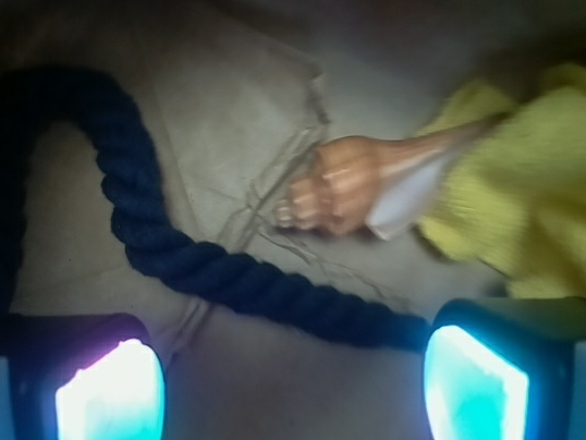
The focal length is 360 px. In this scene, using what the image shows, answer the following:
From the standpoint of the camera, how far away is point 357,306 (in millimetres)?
117

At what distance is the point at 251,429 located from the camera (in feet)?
0.397

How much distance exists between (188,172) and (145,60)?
0.140ft

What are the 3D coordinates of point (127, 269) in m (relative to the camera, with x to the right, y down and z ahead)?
(-0.056, 0.017, 0.119)

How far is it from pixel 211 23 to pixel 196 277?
0.285 feet

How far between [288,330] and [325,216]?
0.143 ft

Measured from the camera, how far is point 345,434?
0.402 ft

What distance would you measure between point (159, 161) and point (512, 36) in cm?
11.6

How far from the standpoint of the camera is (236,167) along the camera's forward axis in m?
0.121

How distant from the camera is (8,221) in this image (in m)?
0.111

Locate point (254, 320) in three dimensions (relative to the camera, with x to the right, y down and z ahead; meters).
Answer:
(-0.013, 0.034, 0.121)

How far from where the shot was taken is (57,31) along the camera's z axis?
11.4 centimetres

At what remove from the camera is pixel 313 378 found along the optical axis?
0.400ft

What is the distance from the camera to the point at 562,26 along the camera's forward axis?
9.1 centimetres

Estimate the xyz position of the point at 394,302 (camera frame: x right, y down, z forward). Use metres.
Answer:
(0.035, 0.028, 0.124)

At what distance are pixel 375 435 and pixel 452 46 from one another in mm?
132

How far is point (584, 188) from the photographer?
92mm
